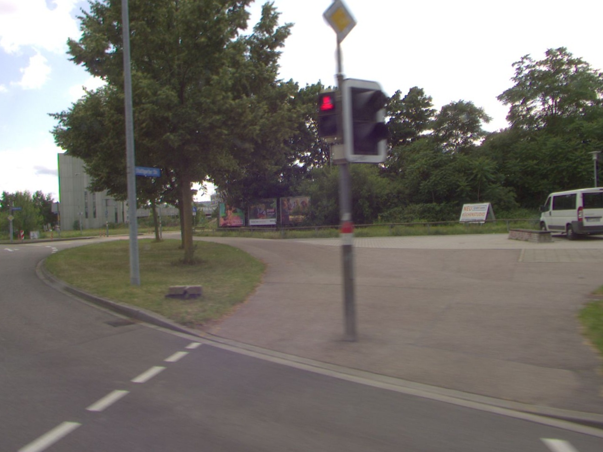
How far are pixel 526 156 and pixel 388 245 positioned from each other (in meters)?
27.6

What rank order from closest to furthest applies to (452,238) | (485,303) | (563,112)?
(485,303)
(452,238)
(563,112)

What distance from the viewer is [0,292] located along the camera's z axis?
10.4 metres

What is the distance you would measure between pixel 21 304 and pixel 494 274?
10.4 m

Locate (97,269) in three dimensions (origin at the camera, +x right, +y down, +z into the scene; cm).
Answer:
(-659, 135, 1438)

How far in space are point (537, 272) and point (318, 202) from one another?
32405 mm

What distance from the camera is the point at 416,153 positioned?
46.6 m

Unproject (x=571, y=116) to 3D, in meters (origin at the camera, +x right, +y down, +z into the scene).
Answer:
(23.77, -9.31, 40.54)

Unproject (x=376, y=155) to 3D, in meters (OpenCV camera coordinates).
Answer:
(0.93, -0.84, 5.65)

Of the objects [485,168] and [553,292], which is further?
[485,168]

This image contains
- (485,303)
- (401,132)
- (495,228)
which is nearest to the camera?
(485,303)

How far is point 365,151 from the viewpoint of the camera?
220 inches

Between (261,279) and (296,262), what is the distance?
4113mm

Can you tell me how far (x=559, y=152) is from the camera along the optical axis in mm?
39411

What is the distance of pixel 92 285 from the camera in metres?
10.5

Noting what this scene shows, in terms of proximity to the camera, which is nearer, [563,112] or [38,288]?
[38,288]

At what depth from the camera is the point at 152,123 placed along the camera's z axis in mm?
12568

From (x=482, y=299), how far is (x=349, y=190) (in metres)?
32.3

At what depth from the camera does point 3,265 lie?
17.1 m

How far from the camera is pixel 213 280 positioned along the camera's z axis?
38.9 ft

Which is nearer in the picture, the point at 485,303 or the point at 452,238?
the point at 485,303

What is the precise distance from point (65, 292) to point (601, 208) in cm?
2044

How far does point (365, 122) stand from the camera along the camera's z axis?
18.4 ft
